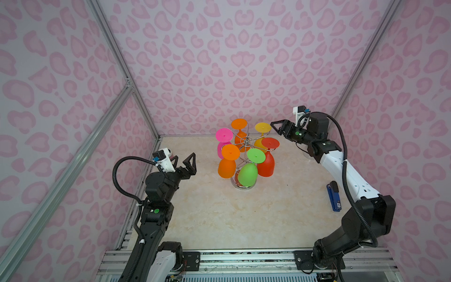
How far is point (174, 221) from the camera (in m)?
0.866
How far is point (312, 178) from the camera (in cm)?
99.6
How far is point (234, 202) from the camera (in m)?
0.919
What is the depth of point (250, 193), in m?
0.952
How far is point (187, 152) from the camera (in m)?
1.137
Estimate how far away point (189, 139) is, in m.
1.216
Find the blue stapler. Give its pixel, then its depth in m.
(332, 187), 0.926 m
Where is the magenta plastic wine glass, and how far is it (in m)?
(224, 136), 0.767 m
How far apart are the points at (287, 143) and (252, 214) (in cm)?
55.1
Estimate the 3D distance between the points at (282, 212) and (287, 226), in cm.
6.8
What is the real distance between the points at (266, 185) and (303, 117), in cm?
44.2
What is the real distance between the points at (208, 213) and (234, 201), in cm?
14.3
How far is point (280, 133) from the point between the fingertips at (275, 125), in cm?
9.5
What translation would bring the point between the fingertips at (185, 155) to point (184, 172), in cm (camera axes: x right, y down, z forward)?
2.0, 6.2, -8.1
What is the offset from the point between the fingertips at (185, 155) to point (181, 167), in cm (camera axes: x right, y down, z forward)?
1.1, 4.2, -9.8
